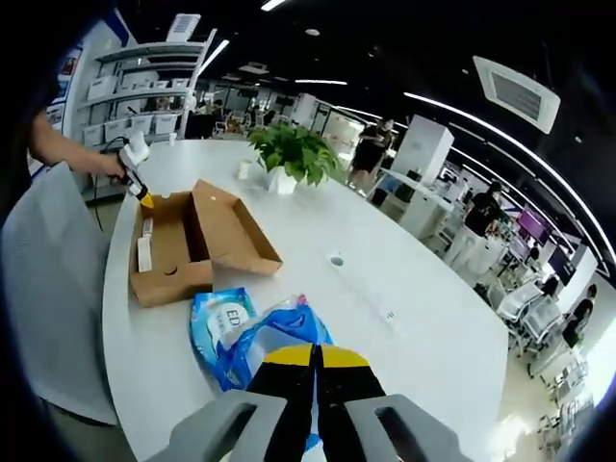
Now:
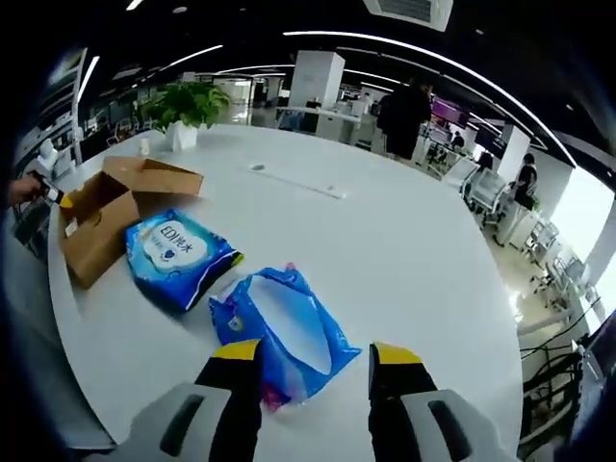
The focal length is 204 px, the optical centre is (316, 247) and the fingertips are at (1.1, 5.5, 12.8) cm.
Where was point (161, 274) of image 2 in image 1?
[215, 355]
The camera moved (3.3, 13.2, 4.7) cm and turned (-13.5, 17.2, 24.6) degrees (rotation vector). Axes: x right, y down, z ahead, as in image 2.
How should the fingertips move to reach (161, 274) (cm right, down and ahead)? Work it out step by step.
Match in image 1: (215, 355)
Lens distortion: too large to triangulate
Depth: about 18.1 cm
Right of the camera: about -17.6 cm
Down from the camera: about 3.0 cm
From the fingertips = (right, down, depth) - fingertips = (-17.6, 3.0, 18.1) - (1.1, 5.5, 12.8) = (-18.7, -2.5, 5.3) cm
Between the fingers? no
